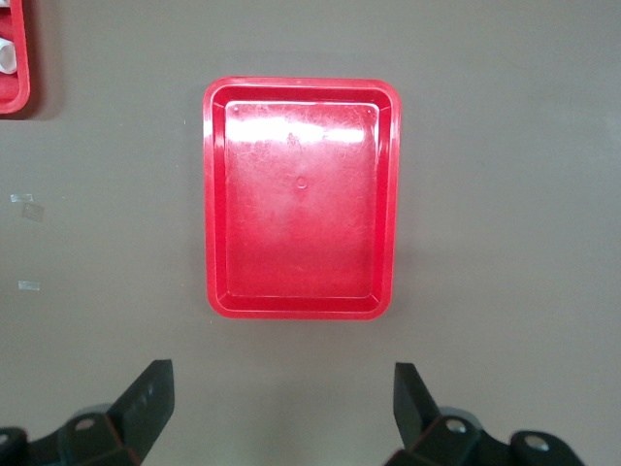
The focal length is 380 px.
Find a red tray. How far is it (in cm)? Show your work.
Position in the image: (303, 150)
Edge pixels: (302, 79), (302, 317)
Size in the image = 317 − 79 = 238 px
True size ≈ 33.0 cm
Distance = focal length × true size ÷ size in the image = 380 × 33.0 ÷ 238 = 52.7 cm
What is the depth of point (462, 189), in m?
0.548
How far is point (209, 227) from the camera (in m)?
0.522
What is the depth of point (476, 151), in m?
0.540
